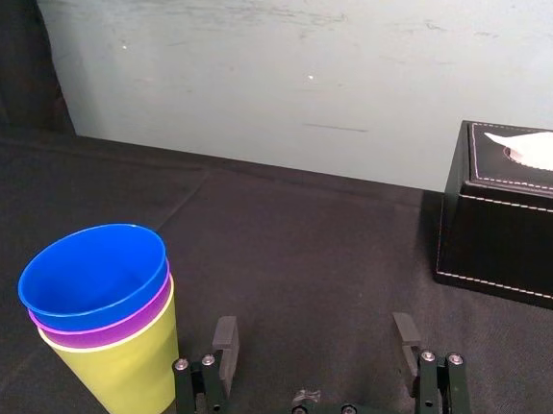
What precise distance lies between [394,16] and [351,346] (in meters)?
0.52

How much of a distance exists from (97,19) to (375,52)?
1.844ft

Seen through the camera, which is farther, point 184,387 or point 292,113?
point 292,113

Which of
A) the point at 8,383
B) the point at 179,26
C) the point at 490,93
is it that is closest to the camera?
the point at 8,383

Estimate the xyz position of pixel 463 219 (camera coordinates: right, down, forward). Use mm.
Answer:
(137, 9, 271)

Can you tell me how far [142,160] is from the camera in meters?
0.50

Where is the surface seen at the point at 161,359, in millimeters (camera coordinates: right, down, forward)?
(-60, 79, 198)

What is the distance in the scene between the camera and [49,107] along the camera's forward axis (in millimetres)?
749

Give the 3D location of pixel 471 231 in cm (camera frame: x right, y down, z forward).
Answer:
(14.5, 1.9, 27.4)

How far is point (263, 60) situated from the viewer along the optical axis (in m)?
0.69

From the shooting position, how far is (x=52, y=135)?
581mm

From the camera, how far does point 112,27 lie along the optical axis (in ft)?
2.53

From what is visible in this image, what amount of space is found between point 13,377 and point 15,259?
132 millimetres

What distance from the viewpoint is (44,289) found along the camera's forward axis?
0.605 ft

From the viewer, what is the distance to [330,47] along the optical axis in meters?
0.64

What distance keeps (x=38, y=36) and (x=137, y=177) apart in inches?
18.01

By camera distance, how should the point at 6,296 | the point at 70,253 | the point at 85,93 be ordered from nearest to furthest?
1. the point at 70,253
2. the point at 6,296
3. the point at 85,93

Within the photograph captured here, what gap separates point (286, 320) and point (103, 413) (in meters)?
0.13

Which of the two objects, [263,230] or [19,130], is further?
[19,130]

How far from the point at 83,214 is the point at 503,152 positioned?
0.40m

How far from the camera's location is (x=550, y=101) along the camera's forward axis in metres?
0.56

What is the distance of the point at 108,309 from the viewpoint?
0.16 meters

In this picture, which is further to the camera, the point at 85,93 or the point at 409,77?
the point at 85,93
